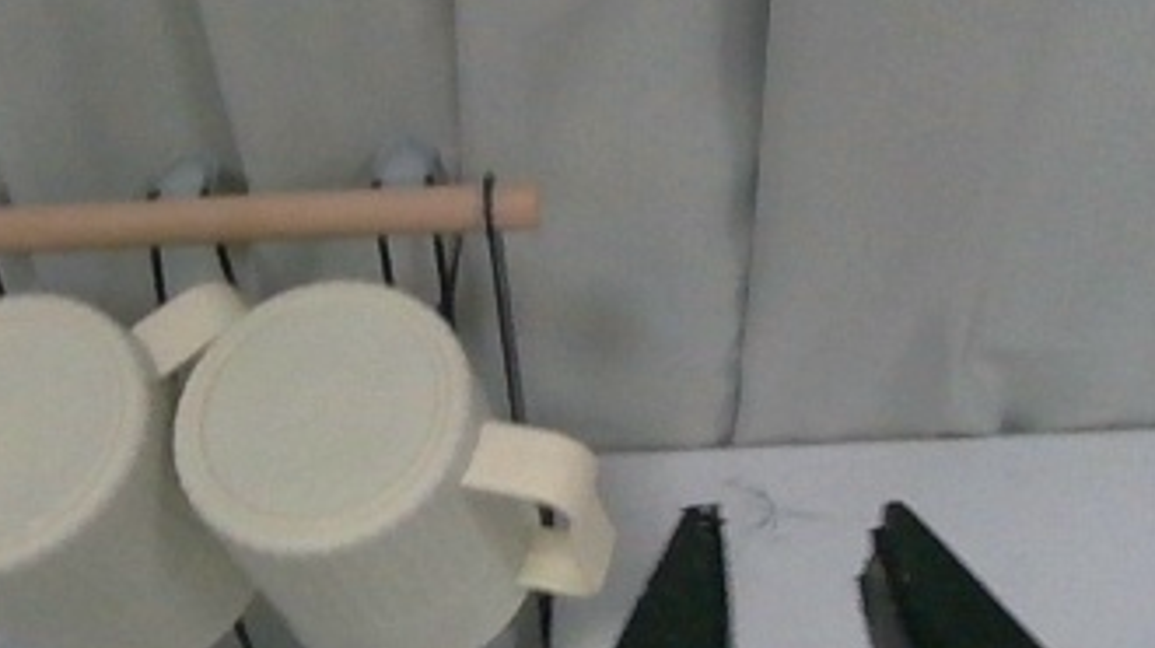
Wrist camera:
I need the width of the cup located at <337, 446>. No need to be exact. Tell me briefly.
The cup located at <337, 446> is approximately 7 cm in width.

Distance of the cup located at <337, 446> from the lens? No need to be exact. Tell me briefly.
The camera sees the cup located at <337, 446> at a depth of 34 cm.

